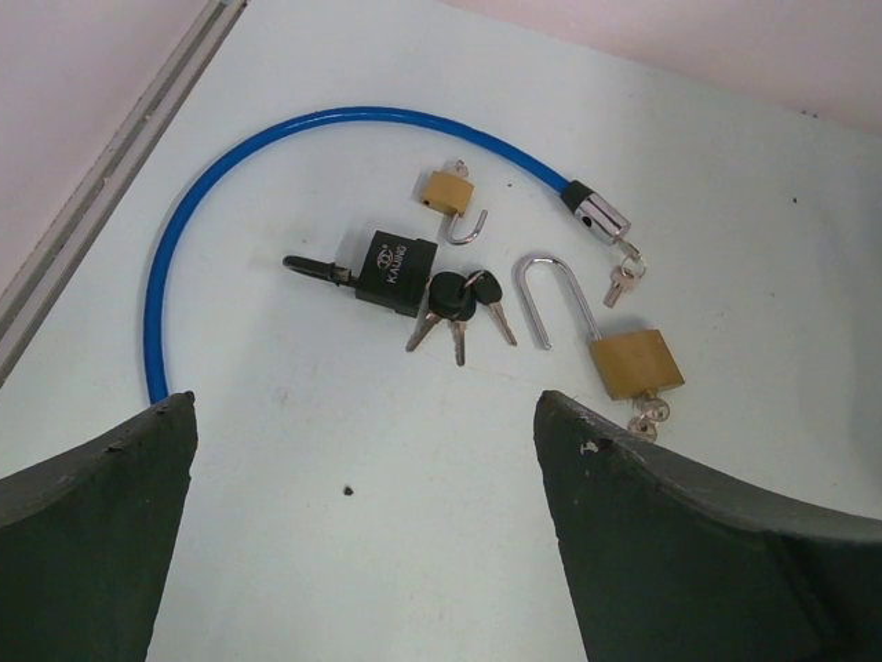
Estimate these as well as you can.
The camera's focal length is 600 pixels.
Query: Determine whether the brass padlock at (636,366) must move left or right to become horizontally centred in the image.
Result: left
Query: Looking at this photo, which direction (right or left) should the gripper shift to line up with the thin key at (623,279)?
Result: right
